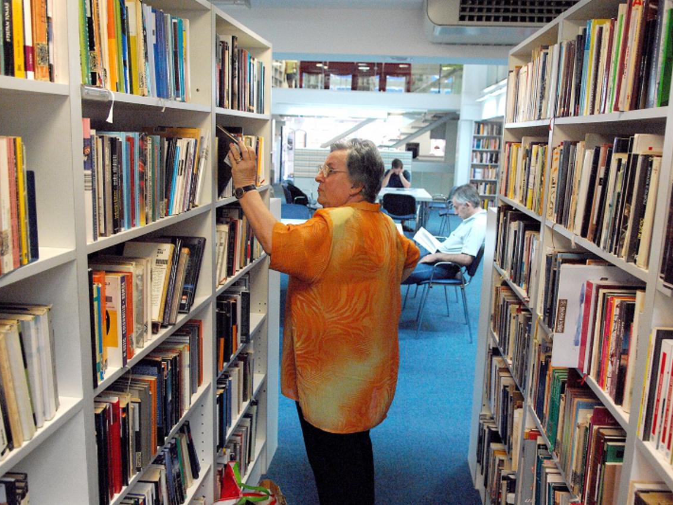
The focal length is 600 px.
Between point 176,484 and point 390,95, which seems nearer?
point 176,484

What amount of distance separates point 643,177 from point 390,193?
7234 mm

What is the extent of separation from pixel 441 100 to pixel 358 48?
7.82m

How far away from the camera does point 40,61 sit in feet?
3.49

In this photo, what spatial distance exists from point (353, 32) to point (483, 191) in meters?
8.25

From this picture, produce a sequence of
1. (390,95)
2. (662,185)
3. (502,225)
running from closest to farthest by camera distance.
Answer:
(662,185) → (502,225) → (390,95)

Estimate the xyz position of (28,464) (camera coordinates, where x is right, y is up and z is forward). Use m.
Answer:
(-0.65, -0.45, 1.27)

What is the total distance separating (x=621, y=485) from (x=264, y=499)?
144 centimetres

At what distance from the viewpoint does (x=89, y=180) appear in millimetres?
1245

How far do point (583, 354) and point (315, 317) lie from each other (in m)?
0.81

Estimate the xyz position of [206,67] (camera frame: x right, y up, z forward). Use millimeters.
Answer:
(-414, 590, 1913)

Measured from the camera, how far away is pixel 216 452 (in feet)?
7.20

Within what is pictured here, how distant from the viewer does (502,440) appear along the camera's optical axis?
257cm

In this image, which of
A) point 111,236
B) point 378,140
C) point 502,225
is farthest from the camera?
point 378,140

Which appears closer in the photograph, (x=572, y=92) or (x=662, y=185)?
(x=662, y=185)

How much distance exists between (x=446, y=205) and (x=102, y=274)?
36.7ft

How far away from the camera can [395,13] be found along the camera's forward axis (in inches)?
178

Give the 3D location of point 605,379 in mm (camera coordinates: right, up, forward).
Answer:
(640, -303, 1416)

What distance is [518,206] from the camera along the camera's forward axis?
7.74ft

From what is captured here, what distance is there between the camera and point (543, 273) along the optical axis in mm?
1903

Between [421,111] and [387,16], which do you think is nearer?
[387,16]

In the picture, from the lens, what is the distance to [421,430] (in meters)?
3.45

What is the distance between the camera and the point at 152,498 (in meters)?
1.71
